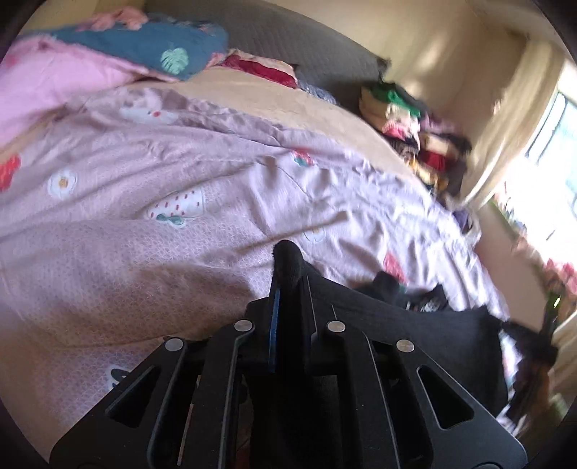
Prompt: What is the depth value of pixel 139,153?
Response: Approximately 0.221 metres.

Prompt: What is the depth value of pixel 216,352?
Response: Approximately 0.063 metres.

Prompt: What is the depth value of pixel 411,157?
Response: Approximately 1.354 metres.

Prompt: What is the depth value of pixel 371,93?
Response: Approximately 1.447 metres.

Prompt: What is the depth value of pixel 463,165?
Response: Approximately 1.395 metres.

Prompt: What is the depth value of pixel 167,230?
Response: Approximately 0.171 metres.

